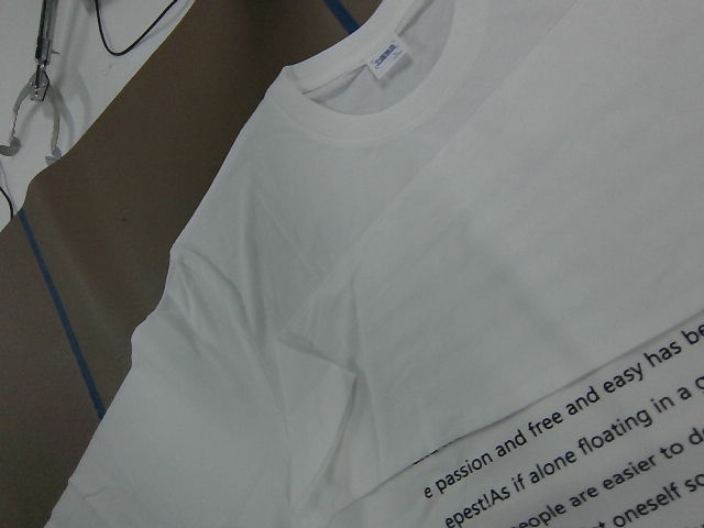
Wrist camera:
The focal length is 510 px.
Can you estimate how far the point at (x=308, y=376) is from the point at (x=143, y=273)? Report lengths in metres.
0.200 metres

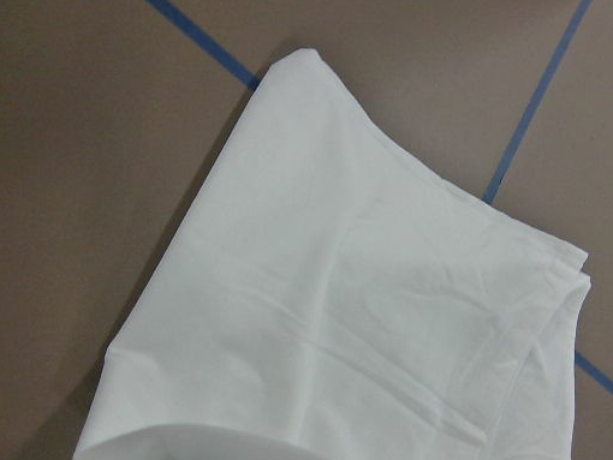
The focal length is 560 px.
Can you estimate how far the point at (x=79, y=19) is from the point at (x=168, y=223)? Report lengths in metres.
0.136 metres

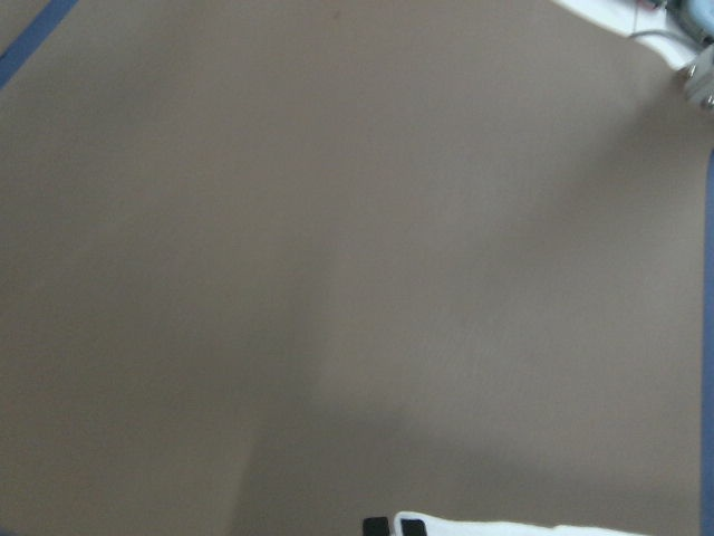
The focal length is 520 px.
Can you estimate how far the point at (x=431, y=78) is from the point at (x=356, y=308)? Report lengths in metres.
0.157 metres

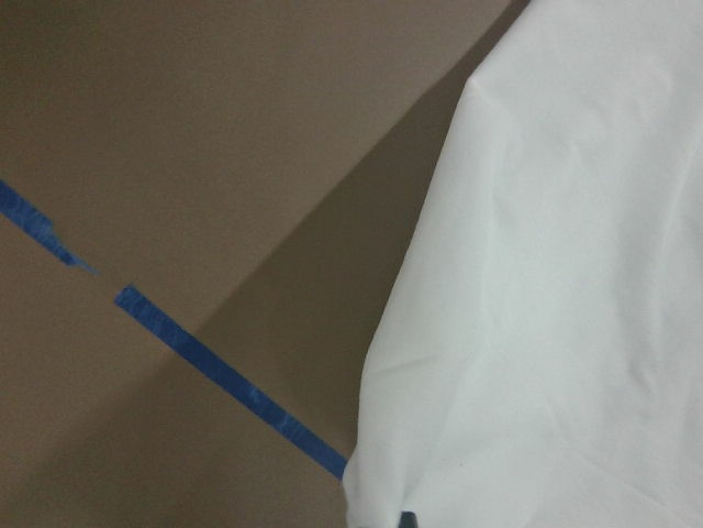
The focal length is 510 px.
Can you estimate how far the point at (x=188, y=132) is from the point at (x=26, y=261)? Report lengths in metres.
0.087 metres

